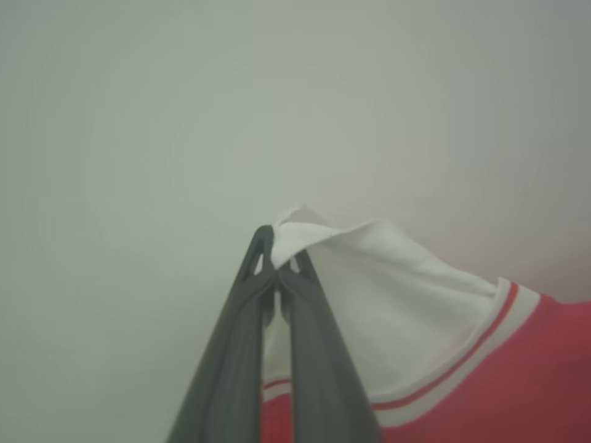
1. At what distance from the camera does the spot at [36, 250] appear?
20.9cm
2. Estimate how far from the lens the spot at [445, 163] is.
19.9cm
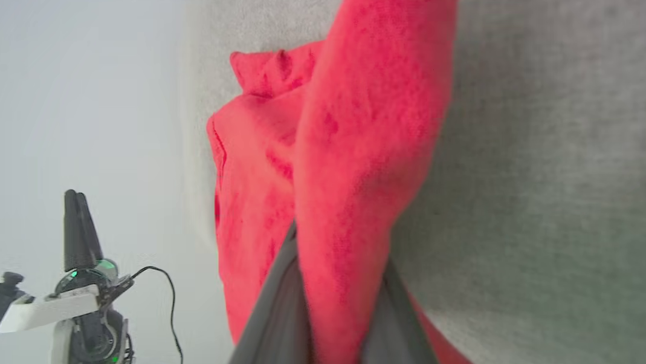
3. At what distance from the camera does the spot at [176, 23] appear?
84.7cm
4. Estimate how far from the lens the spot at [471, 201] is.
11.3cm
